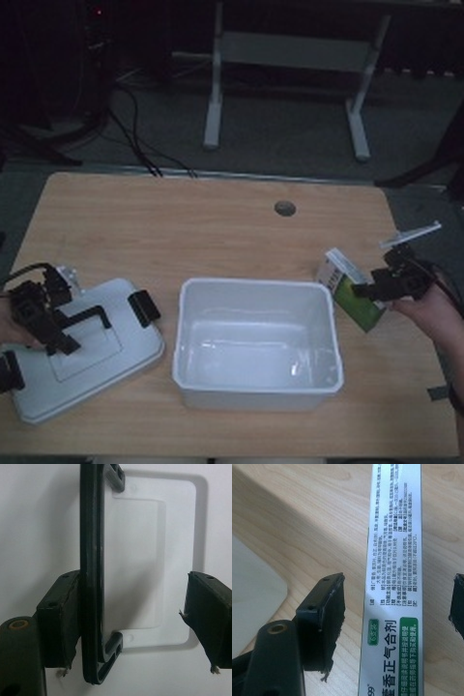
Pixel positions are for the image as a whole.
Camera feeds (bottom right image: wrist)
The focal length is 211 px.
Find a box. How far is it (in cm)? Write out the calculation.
Position in the image: (395, 561)
Opposite edges: (365, 580), (421, 580)
Size in pixels = 421 − 365 = 56 px
Actual size ≈ 2.1 cm
Depth = focal length × actual size / size in pixels = 211 × 2.1 / 56 = 7.9 cm
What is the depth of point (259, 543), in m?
0.217
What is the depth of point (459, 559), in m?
0.196
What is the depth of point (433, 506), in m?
0.212
